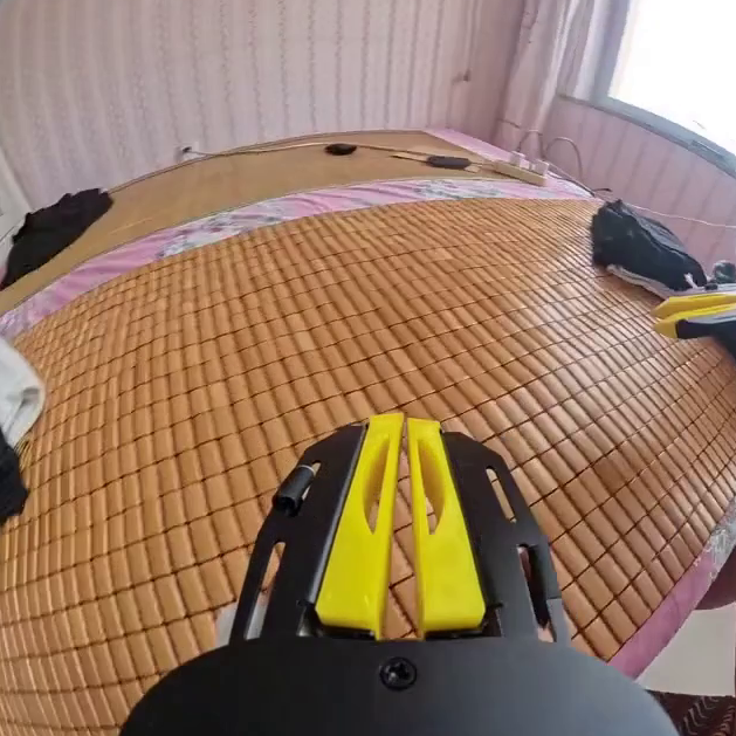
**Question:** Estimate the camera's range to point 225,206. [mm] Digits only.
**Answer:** 782

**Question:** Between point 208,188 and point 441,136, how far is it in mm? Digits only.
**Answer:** 1182

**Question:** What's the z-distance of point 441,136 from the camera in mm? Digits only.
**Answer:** 1452

